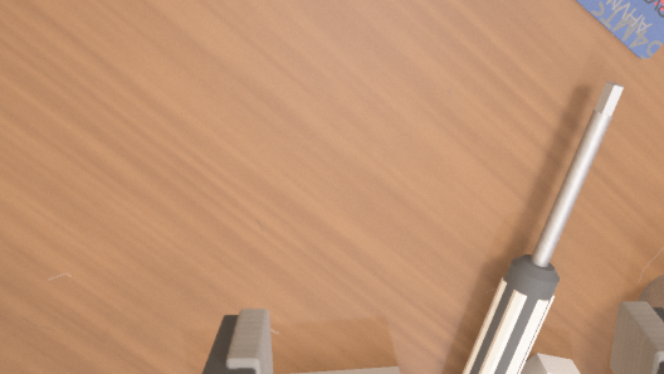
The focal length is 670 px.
Straight-line distance, the screwdriver seen at (x=527, y=289) to the spot at pixel (x=16, y=369): 7.6 inches.
Relative to the camera, the spot at pixel (x=16, y=369) sits at a depth of 10.2 inches.
The actual distance between the spot at pixel (x=345, y=370) and the spot at pixel (x=532, y=319) is close to 2.9 inches.
Subtracting the depth of the spot at pixel (x=506, y=4) from that of the spot at pixel (x=345, y=370) gives 1.8 inches.
From the viewpoint of this photo, the spot at pixel (x=317, y=48) is 8.6 inches away.
